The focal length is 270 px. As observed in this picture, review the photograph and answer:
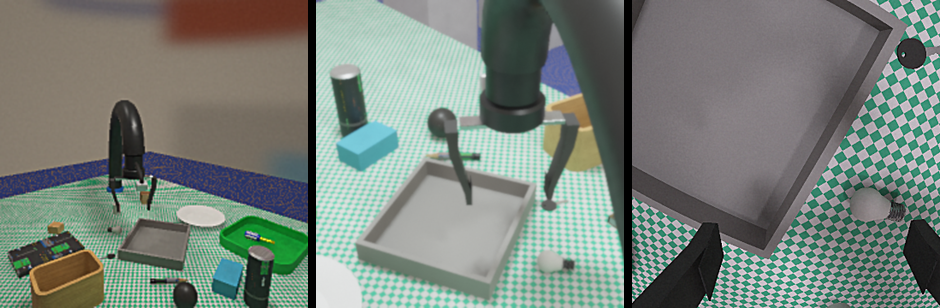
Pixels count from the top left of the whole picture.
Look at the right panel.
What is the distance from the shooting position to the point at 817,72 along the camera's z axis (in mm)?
192

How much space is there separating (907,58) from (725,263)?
10.18 inches

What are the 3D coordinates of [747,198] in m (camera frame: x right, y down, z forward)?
(-0.034, 0.039, 0.232)

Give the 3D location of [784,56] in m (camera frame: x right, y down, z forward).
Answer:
(-0.001, -0.071, 0.188)

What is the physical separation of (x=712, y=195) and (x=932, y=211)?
0.211 meters

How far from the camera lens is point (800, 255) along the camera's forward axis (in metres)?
0.258

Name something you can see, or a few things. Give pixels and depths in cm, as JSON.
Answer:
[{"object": "bulb", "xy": [875, 206], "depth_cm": 20.3}, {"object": "tray", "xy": [730, 104], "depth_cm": 20.3}, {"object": "key", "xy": [916, 52], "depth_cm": 18.2}]

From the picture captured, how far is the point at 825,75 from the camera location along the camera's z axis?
0.192 meters

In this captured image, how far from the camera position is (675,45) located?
0.186 meters

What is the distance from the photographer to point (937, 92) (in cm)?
19.5

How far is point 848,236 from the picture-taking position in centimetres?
24.8

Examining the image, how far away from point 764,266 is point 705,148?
13.8cm

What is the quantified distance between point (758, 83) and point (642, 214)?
179mm

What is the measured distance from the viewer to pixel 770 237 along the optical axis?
21.7 centimetres

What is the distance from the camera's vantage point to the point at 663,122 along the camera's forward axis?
0.209m
